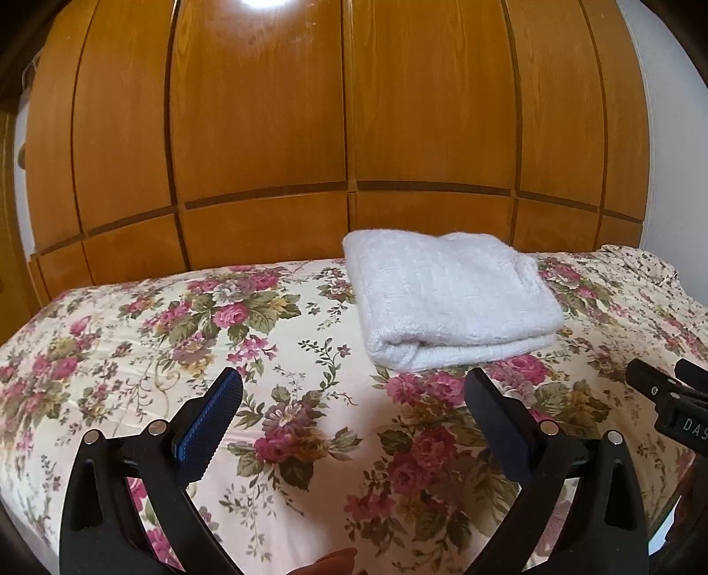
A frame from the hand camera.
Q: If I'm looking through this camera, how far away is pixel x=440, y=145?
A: 48.3 cm
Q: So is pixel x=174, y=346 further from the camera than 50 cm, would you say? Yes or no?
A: no
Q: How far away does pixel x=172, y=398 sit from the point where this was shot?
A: 21.8 cm
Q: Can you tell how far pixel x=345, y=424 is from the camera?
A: 19.8 cm
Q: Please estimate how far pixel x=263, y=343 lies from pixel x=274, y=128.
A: 41.5 cm
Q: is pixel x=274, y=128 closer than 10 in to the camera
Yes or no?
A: no
